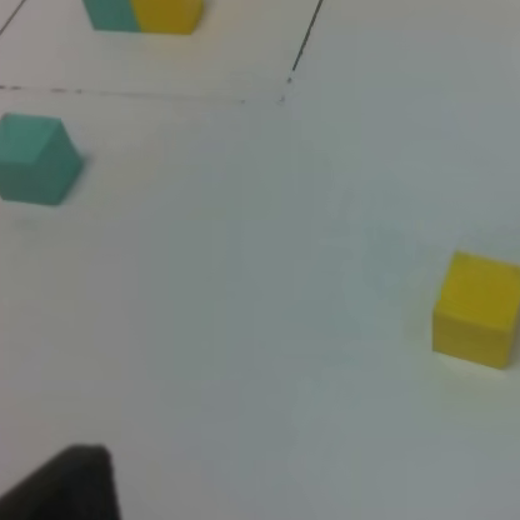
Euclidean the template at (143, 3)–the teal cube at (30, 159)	17 cm.
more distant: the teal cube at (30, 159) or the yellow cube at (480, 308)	The teal cube.
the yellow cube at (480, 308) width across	4 cm.
